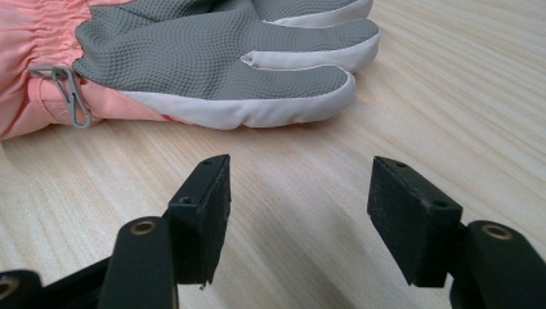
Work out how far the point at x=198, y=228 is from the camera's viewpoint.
6.6 cm.

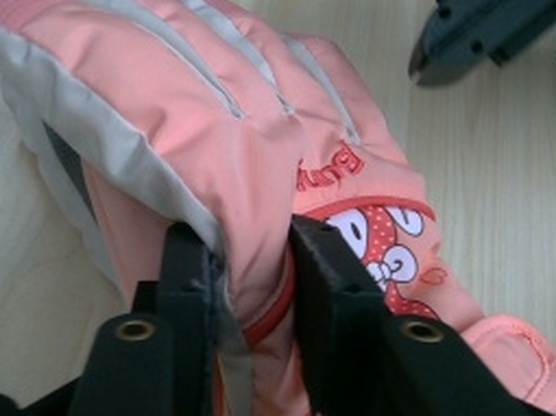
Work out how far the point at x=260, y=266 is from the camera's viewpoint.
8.7 cm.

